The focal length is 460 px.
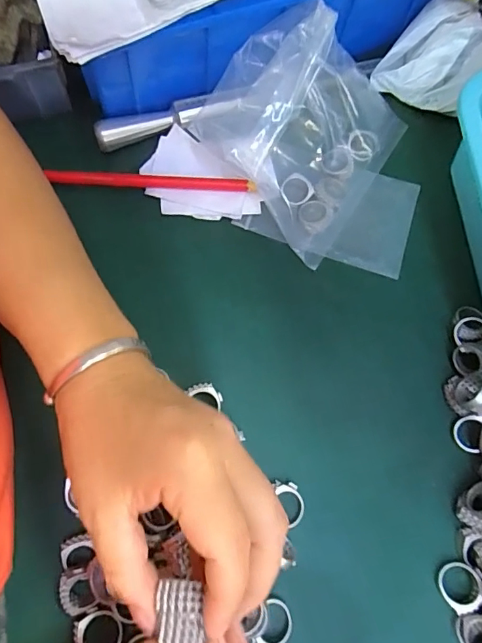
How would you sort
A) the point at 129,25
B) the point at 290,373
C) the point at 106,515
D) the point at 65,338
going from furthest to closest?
the point at 290,373, the point at 129,25, the point at 65,338, the point at 106,515

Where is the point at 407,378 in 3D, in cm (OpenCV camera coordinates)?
(11.1, 3.7, 31.4)

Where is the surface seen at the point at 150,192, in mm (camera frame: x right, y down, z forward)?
(-66, -93, 328)

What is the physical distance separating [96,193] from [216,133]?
0.10 m

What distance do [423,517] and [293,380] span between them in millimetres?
112

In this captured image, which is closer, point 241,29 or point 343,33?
point 241,29

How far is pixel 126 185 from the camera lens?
326mm

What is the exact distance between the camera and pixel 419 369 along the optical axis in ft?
1.04

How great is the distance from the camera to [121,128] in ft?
1.06

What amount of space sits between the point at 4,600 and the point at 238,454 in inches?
6.92

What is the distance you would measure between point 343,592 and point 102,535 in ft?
0.53

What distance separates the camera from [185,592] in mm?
190

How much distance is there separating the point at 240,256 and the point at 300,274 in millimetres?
44

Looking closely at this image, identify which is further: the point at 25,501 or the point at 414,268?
the point at 414,268

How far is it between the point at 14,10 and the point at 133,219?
15.3 cm

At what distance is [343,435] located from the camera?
301mm

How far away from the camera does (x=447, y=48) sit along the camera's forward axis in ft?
1.08

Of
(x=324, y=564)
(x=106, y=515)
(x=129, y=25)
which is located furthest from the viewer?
(x=324, y=564)

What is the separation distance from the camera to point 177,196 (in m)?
0.33

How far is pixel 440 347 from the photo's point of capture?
0.32m

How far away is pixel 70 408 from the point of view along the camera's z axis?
200mm

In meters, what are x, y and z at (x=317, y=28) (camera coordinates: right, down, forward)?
(0.048, -0.185, 0.286)

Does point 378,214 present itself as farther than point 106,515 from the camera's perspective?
Yes
